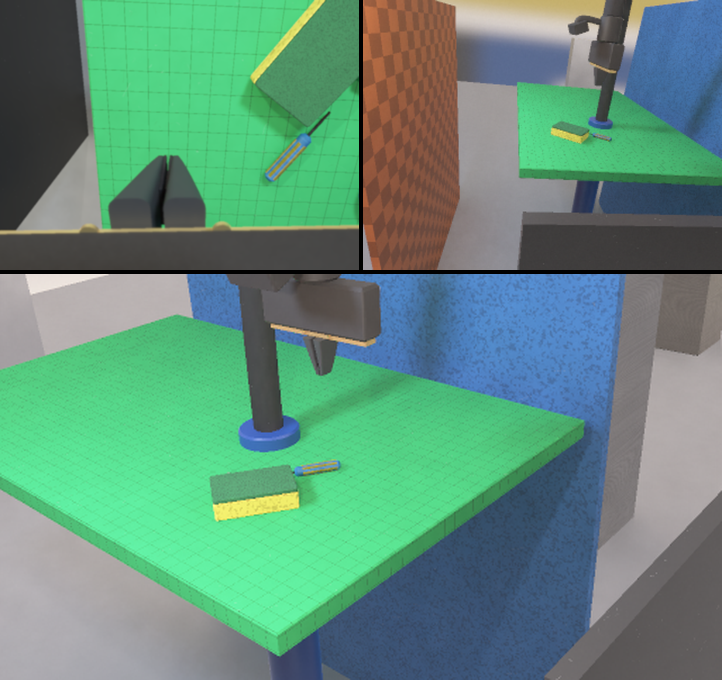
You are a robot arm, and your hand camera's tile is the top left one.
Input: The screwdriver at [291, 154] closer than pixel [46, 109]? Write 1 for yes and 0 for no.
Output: 1
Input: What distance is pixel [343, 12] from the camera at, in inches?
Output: 10 in
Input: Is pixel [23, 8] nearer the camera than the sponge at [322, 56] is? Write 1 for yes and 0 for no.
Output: 0
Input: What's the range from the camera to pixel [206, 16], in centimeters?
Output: 29 cm
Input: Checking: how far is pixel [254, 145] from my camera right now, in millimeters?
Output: 337 mm
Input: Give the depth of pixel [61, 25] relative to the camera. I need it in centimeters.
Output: 98 cm
